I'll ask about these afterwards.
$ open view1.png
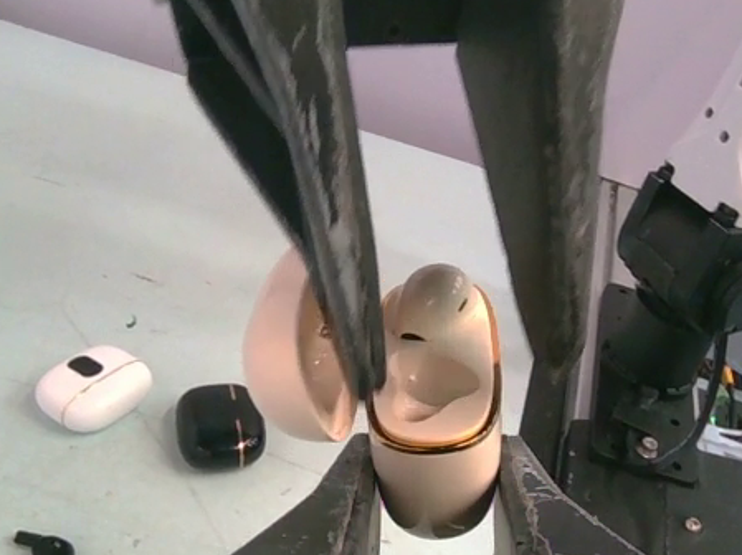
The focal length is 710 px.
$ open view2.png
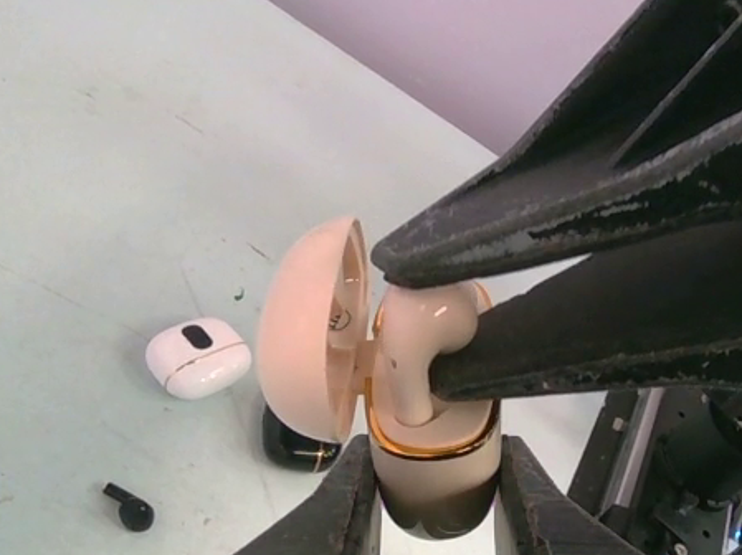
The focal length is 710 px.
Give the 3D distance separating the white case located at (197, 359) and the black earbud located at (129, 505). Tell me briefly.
About 0.088 metres, straight-line.

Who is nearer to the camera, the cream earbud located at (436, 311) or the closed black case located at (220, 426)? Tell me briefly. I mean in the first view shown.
The cream earbud.

